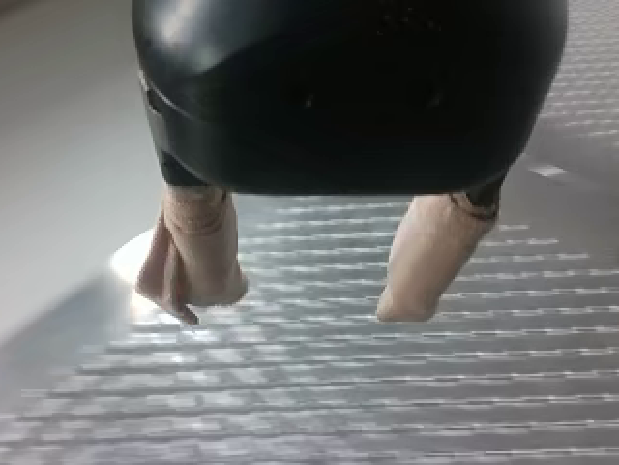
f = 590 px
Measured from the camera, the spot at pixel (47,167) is 0.474 meters away.
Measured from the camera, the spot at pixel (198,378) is 0.327 meters away.
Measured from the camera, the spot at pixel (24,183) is 0.462 meters away.
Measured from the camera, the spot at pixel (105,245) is 0.408 meters away.
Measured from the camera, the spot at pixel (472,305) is 0.356 meters away.
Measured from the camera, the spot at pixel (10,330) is 0.358 meters away.
